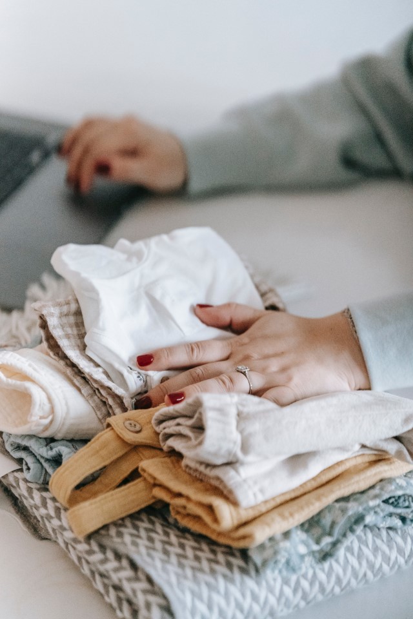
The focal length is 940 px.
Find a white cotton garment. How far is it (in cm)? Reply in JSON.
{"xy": [150, 295], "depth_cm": 70.7}
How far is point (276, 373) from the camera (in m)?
0.685
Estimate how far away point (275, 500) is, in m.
0.585
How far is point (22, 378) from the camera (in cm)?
63.7
